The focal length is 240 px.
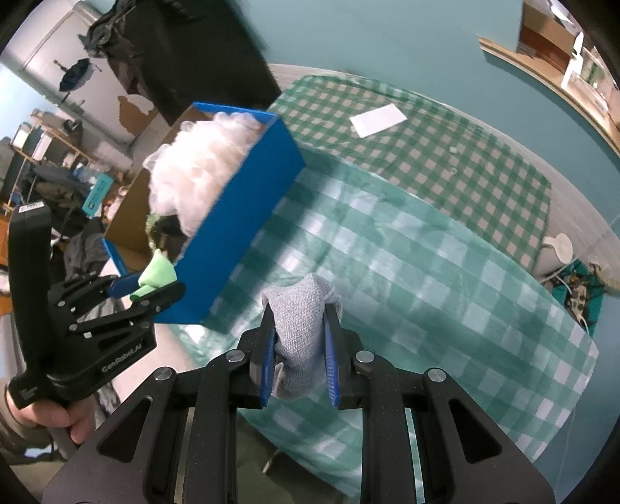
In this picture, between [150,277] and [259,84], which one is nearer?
[150,277]

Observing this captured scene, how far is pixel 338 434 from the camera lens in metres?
0.237

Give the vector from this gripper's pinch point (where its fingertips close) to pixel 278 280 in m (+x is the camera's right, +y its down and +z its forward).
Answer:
(-0.031, 0.004, 0.193)

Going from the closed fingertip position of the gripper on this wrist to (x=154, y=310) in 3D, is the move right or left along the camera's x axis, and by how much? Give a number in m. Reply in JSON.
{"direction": "left", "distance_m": 0.113}

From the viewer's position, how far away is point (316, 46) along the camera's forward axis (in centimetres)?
71.6

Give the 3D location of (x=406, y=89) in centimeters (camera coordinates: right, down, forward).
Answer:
(39.6, -60.1, 67.6)

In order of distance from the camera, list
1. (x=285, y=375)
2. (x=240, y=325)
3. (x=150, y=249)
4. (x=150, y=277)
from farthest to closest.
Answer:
1. (x=150, y=249)
2. (x=240, y=325)
3. (x=150, y=277)
4. (x=285, y=375)

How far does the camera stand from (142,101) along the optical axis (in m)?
1.932

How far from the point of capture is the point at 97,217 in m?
1.088

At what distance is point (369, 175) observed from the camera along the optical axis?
0.321 metres

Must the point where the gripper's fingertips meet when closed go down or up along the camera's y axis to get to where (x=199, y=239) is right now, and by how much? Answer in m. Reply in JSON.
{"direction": "up", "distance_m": 0.049}

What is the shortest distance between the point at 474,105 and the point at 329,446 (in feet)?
3.126

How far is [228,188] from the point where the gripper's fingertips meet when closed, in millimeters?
184

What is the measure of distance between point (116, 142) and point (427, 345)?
3.192m

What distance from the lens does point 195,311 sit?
1.023 feet

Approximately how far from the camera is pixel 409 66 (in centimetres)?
56.7

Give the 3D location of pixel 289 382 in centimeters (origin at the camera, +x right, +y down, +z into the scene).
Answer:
(-0.5, 6.4, 10.4)

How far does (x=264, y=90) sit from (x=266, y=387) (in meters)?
1.406

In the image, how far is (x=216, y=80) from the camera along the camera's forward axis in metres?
0.863

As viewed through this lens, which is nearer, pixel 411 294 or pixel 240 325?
pixel 411 294

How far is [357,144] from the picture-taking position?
0.739 m

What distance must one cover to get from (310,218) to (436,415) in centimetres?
30.2

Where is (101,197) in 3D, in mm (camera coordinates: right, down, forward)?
(-1563, -421, 1359)

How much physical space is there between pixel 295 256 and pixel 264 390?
26.1 cm

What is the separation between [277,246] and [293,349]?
0.810 feet

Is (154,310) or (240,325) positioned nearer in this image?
(154,310)

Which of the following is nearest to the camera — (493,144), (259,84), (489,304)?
(489,304)
